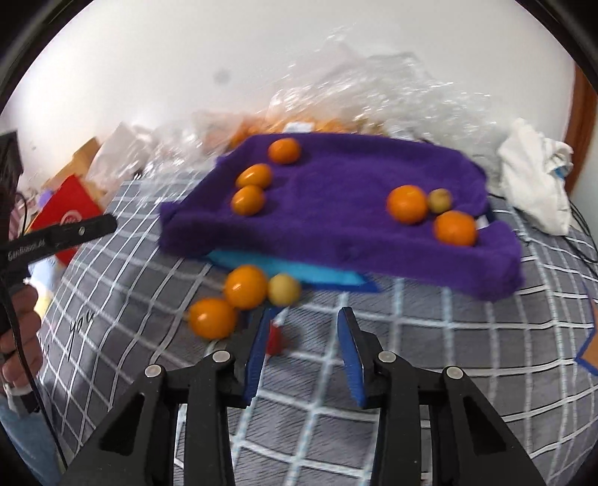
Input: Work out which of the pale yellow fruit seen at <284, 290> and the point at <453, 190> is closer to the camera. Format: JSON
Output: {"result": "pale yellow fruit seen at <284, 290>"}
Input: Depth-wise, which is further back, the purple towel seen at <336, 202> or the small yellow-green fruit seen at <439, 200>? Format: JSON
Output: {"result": "purple towel"}
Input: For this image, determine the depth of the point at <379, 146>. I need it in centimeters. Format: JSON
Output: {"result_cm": 28.6}
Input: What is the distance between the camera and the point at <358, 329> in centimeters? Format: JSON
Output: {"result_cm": 9.4}
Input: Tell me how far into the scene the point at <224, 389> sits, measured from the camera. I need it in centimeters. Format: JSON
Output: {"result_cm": 6.4}
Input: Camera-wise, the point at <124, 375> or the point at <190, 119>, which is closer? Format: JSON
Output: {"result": "point at <124, 375>"}
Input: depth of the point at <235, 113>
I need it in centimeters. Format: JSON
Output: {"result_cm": 43.7}
